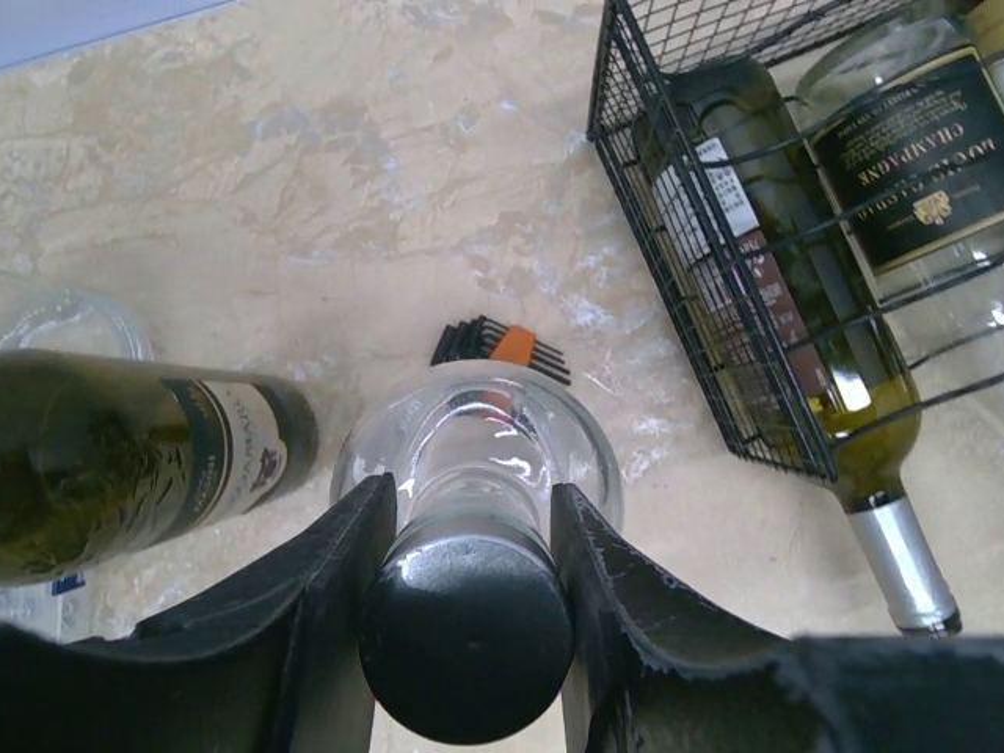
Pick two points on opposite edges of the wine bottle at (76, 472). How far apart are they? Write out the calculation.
Physical span ≈ 6.7 cm
Edge pixels: (76, 355), (76, 570)
Apparent span = 570 − 355 = 215 px
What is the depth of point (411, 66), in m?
0.398
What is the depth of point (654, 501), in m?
0.381
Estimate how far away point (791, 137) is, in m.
0.316
